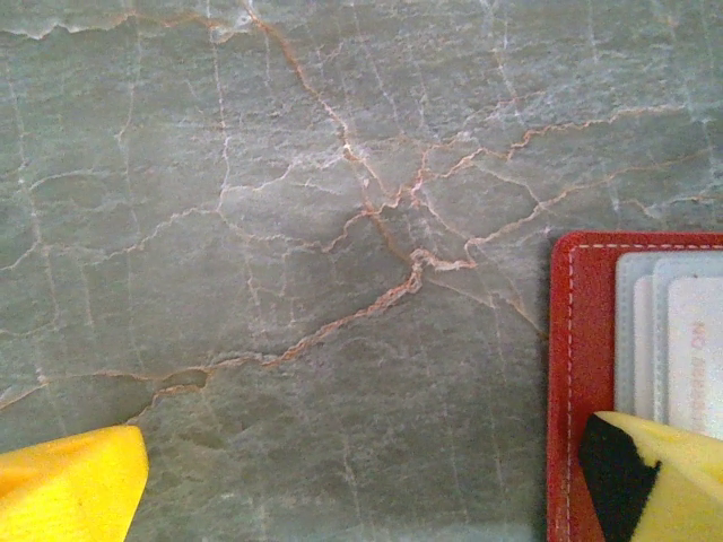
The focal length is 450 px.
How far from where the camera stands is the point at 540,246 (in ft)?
0.325

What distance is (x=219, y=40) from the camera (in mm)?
97

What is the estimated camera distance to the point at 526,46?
98 millimetres

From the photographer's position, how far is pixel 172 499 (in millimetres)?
101

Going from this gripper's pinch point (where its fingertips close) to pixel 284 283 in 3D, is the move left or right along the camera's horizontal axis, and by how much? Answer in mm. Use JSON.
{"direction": "left", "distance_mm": 17}

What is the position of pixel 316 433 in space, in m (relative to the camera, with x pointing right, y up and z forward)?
(-0.009, -0.036, 0.100)

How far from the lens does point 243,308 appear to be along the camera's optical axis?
0.326 ft

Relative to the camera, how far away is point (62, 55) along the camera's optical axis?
97mm

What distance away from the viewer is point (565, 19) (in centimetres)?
9.8

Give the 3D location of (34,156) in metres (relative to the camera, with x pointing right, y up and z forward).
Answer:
(-0.072, 0.026, 0.098)

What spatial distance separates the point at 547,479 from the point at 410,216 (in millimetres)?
67

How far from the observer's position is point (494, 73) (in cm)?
9.8

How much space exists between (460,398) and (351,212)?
48mm

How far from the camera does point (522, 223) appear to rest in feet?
0.325

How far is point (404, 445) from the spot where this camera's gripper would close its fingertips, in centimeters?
1.3

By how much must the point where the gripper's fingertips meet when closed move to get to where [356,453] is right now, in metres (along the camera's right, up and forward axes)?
(-0.001, -0.006, 0.007)

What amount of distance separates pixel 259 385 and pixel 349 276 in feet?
0.105

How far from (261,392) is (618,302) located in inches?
3.16

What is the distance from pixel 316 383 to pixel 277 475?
0.076ft

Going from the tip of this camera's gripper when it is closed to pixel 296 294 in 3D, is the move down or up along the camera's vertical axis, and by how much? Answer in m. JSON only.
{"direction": "up", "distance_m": 0.030}

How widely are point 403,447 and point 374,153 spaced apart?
0.067 m

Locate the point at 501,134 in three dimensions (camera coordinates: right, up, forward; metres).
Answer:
(0.032, 0.030, 0.098)
